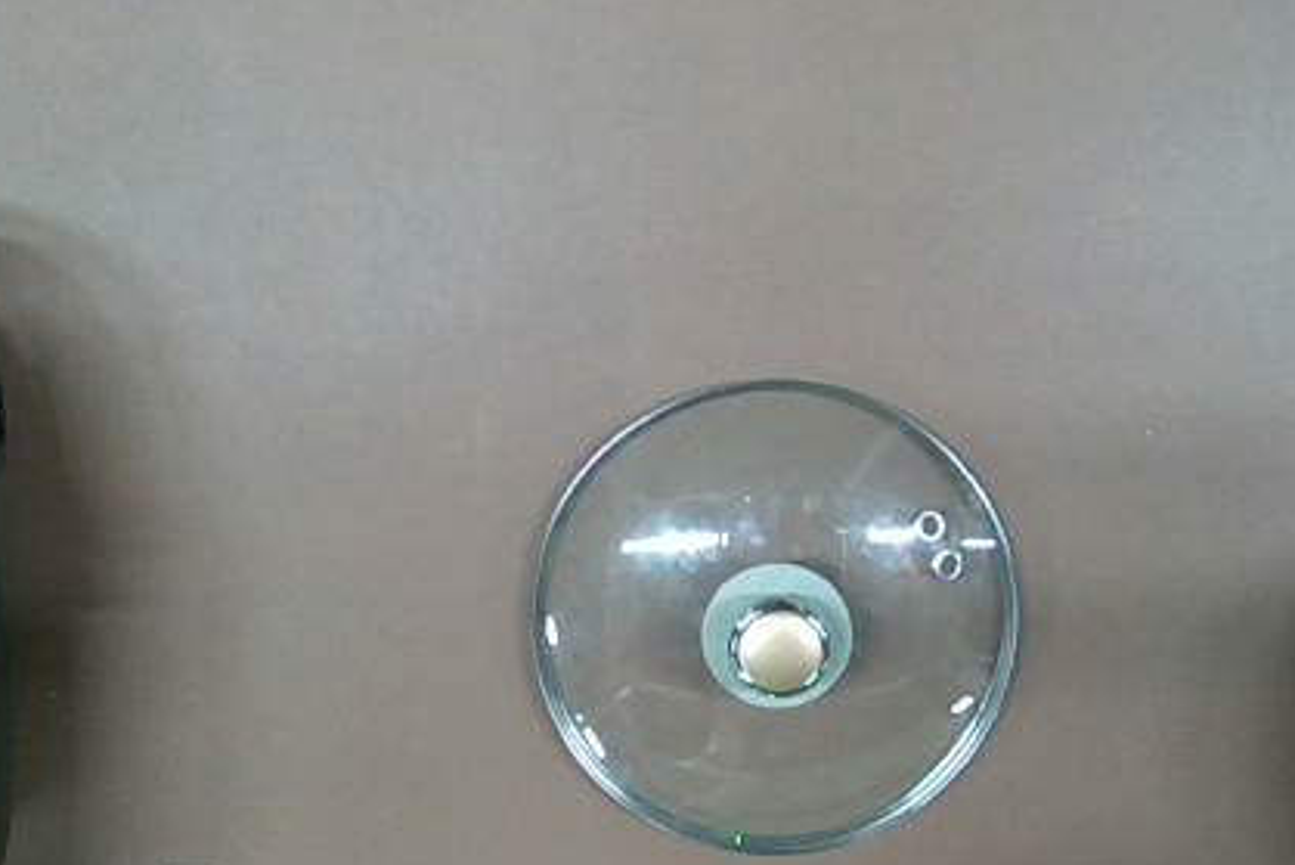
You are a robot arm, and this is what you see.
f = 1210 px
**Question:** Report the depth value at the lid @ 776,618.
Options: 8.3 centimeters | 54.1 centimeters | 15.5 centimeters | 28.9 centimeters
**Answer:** 54.1 centimeters

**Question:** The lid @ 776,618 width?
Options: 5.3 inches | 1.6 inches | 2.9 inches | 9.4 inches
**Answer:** 9.4 inches

